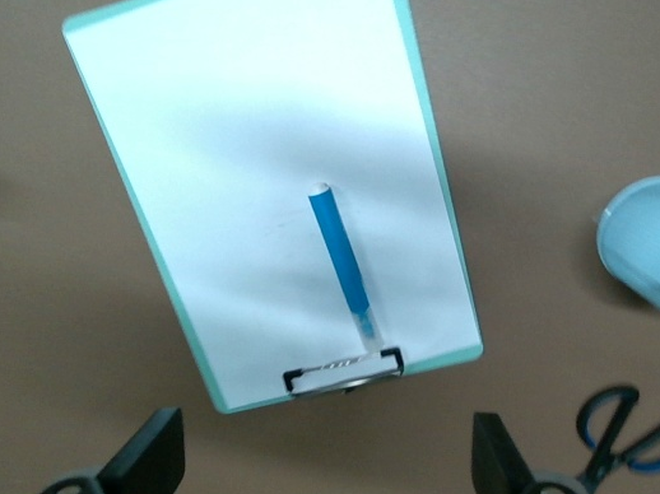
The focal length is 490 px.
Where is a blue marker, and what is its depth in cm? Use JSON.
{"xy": [324, 204], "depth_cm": 34.2}
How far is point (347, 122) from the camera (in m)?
0.337
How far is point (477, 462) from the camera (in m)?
0.141
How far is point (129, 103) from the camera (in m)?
0.335
